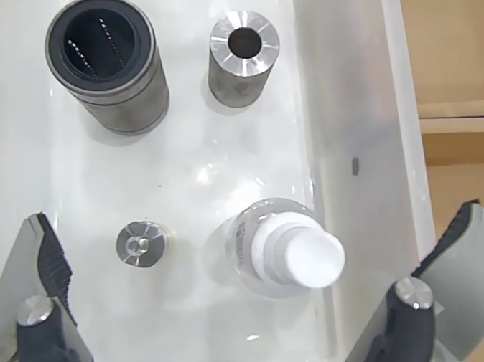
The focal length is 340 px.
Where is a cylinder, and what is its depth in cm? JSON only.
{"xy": [103, 51], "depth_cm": 18.5}
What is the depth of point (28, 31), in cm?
22.2
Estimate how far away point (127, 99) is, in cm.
16.6
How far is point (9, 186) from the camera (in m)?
0.193
